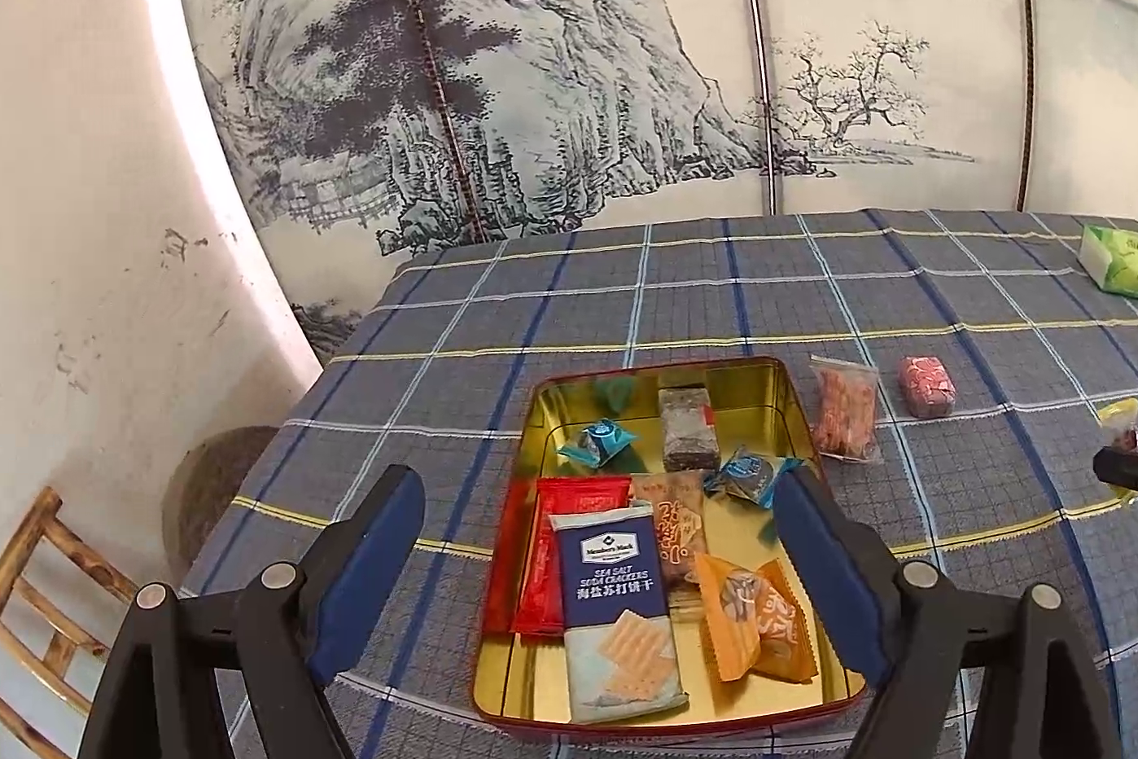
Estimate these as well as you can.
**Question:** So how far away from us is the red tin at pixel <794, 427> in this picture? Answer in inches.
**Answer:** 12.1 inches.

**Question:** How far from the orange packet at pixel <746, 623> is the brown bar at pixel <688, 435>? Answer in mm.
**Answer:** Somewhere around 140 millimetres.

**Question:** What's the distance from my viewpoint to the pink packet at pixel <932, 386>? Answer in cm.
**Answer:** Its depth is about 30.9 centimetres.

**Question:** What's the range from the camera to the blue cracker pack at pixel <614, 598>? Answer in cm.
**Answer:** The camera is 23.1 centimetres from the blue cracker pack at pixel <614, 598>.

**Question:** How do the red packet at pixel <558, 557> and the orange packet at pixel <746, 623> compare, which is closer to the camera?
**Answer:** the orange packet

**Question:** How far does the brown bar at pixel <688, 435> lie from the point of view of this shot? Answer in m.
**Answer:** About 0.318 metres.

